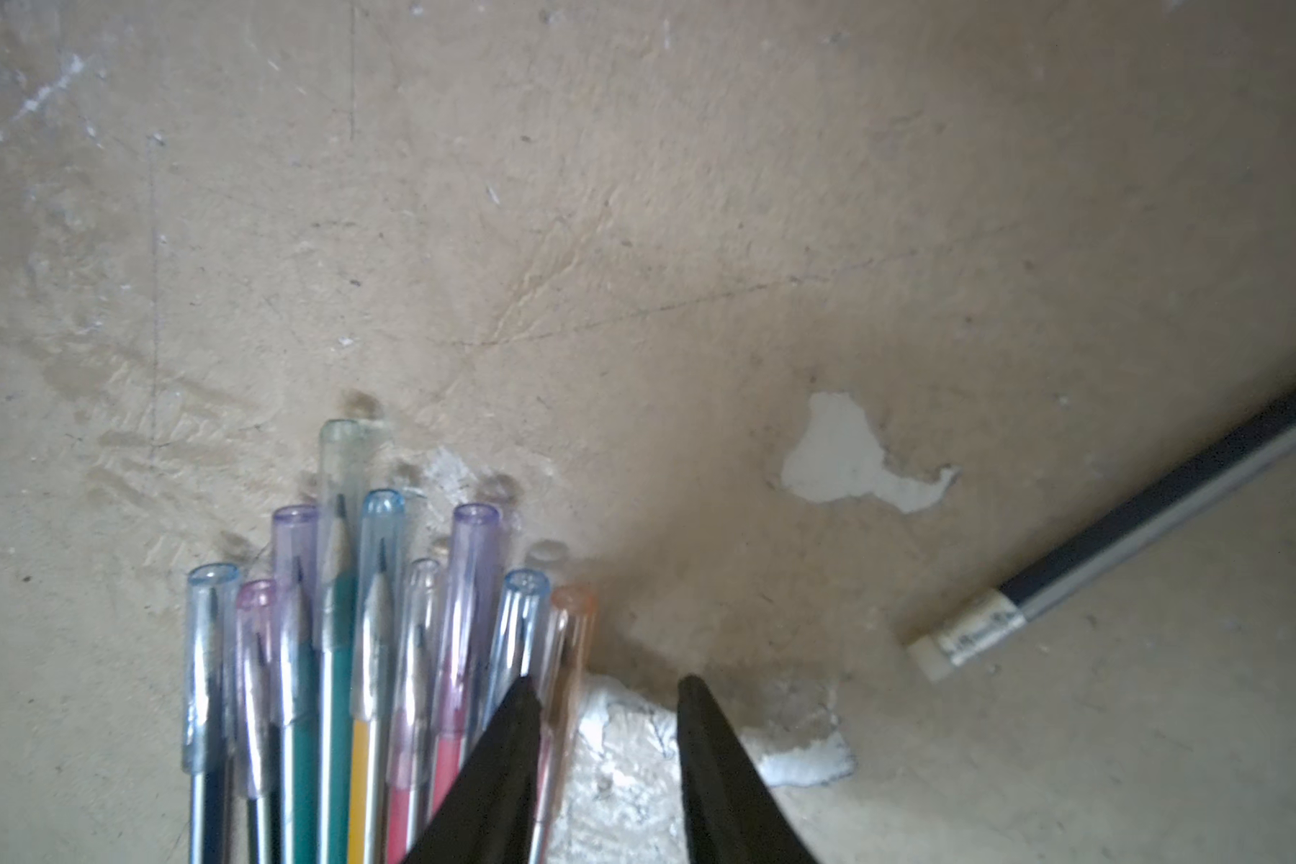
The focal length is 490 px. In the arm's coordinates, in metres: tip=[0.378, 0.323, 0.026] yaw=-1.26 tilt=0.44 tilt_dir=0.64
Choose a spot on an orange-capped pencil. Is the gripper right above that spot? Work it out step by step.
Orange-capped pencil: at (569, 622)
Where the gripper would land: (616, 673)
Offset right in the image: about -0.010 m
Offset up in the image: about 0.012 m
Image right, in the arm's axes = (cos(yaw), sin(yaw)) = (cos(-1.26), sin(-1.26)) = (0.306, -0.952)
Image up, in the arm's axes = (-sin(yaw), cos(yaw)) = (0.952, 0.306)
Move = offset right * image right + offset up * image up = -0.010 * (0.306, -0.952) + 0.012 * (0.952, 0.306) = (0.008, 0.013) m
New position = tip + move = (0.378, 0.323) + (0.008, 0.013) = (0.386, 0.336) m
Length of the move = sqrt(0.008^2 + 0.013^2) = 0.015 m
Lined up (within 0.02 m)? 0.015 < 0.02, so yes
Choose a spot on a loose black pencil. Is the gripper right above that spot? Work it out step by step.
Loose black pencil: at (1143, 515)
Where the gripper would land: (616, 673)
Offset right in the image: about 0.095 m
Offset up in the image: about 0.038 m
Image right, in the arm's axes = (cos(yaw), sin(yaw)) = (cos(-1.26), sin(-1.26)) = (0.306, -0.952)
Image up, in the arm's axes = (-sin(yaw), cos(yaw)) = (0.952, 0.306)
Move = offset right * image right + offset up * image up = 0.095 * (0.306, -0.952) + 0.038 * (0.952, 0.306) = (0.065, -0.079) m
New position = tip + move = (0.378, 0.323) + (0.065, -0.079) = (0.443, 0.244) m
Length of the move = sqrt(0.065^2 + (-0.079)^2) = 0.102 m
Lined up (within 0.02 m)? 0.102 >= 0.02, so no
